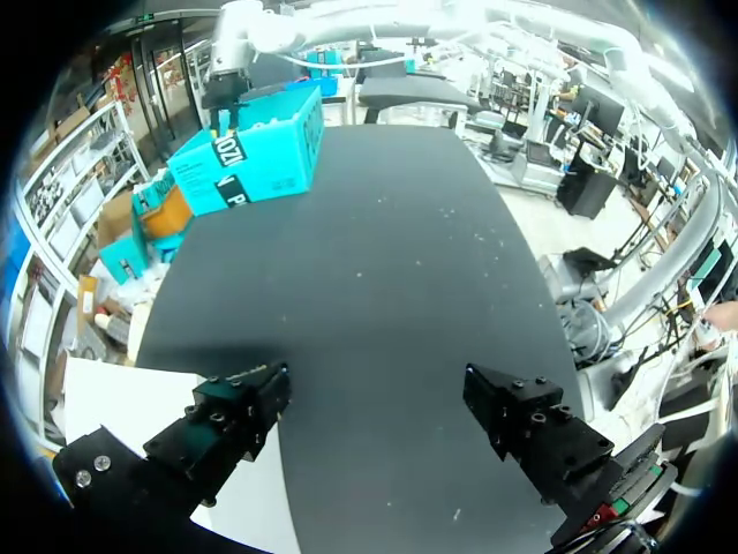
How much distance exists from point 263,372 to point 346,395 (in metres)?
0.181

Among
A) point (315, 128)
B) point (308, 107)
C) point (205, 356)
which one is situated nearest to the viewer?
point (205, 356)

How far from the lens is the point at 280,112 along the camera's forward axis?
0.562 metres

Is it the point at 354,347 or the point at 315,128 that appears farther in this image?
the point at 315,128

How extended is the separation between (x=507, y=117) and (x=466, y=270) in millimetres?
3832

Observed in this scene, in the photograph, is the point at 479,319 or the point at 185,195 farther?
the point at 185,195

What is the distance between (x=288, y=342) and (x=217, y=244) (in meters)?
0.252

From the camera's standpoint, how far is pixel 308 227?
390mm

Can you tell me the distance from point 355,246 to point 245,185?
0.862 feet

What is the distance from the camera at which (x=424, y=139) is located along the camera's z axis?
0.629m

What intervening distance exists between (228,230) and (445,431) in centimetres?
47.1

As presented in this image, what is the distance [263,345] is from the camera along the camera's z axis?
0.904ft

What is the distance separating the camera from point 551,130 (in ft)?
5.301

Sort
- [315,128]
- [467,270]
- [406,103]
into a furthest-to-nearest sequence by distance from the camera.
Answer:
[406,103] > [315,128] > [467,270]

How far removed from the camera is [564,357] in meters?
0.264

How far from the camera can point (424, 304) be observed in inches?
12.30

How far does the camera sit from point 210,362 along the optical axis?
0.841ft

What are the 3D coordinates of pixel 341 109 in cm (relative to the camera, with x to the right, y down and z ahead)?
(-19.8, -101.7, 114.5)

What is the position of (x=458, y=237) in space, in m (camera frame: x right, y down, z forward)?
(0.136, -0.078, 0.383)

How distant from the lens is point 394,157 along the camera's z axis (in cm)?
53.9

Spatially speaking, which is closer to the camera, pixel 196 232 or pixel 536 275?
pixel 536 275

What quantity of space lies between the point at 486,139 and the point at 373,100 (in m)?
1.990

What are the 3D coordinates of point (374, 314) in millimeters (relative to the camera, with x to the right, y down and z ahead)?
(-2, 38, 303)
